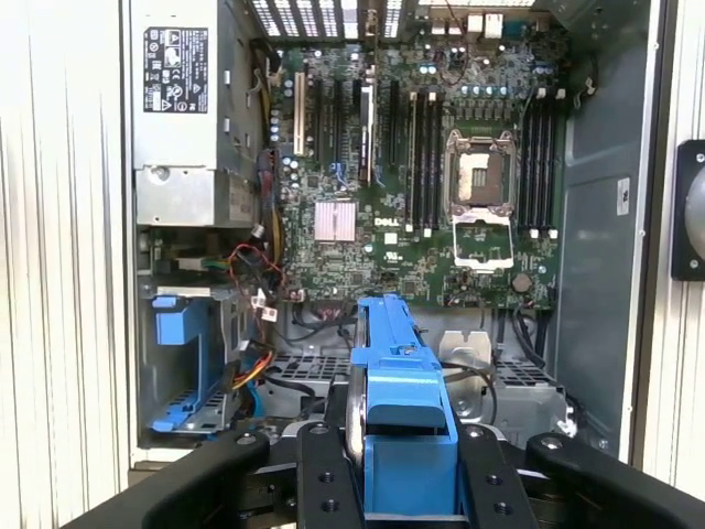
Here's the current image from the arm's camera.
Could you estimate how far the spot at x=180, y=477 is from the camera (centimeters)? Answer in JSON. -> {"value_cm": 9.0}
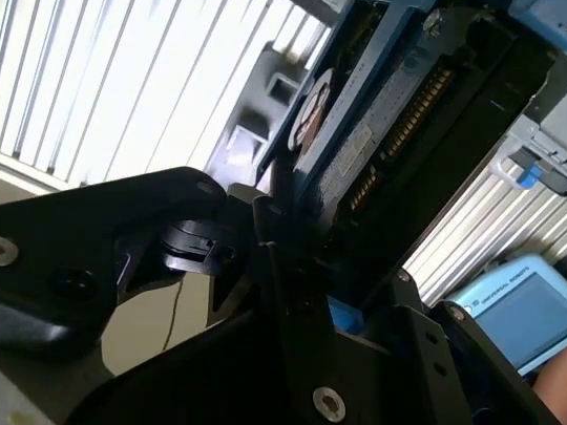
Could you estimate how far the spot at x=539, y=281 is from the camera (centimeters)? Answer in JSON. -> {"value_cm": 55.9}
